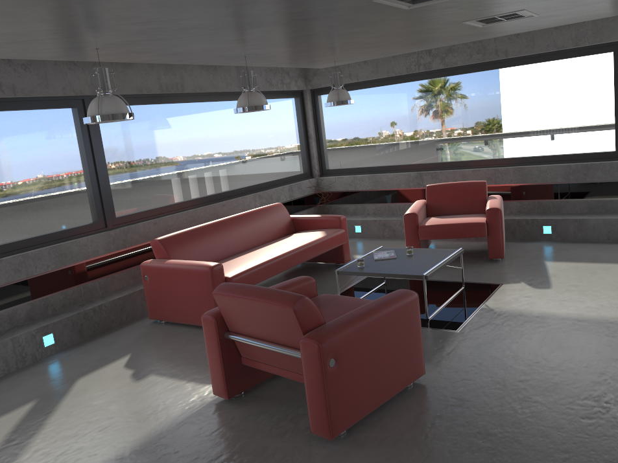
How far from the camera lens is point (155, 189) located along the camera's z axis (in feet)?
23.5

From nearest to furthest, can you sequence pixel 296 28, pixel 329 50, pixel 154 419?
1. pixel 154 419
2. pixel 296 28
3. pixel 329 50

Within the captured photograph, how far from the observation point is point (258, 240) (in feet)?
23.6

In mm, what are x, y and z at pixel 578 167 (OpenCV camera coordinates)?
(3577, -852, 7568)

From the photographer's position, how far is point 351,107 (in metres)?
9.44

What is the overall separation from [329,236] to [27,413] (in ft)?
12.6

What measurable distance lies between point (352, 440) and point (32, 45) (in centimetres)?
342

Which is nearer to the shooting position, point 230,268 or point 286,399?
point 286,399

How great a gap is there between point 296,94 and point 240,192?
2194mm

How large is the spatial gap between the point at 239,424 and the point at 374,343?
1.05 m

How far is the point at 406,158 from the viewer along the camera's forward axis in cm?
911

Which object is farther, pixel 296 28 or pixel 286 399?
pixel 296 28

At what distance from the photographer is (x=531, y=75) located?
7823mm

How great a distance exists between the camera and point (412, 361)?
3.94 metres

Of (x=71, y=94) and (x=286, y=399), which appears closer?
(x=286, y=399)

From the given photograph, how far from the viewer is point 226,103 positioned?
8.22 meters

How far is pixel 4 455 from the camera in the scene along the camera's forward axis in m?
3.77

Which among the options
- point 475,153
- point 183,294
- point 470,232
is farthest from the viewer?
point 475,153

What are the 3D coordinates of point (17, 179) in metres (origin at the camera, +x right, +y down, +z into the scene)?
(-2.88, -0.52, 5.74)

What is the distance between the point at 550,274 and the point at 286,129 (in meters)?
4.91

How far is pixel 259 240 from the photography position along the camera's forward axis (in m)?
7.20

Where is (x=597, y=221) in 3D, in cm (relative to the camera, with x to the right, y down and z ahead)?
(366, -13, 723)

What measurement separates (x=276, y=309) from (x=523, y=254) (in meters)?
4.59
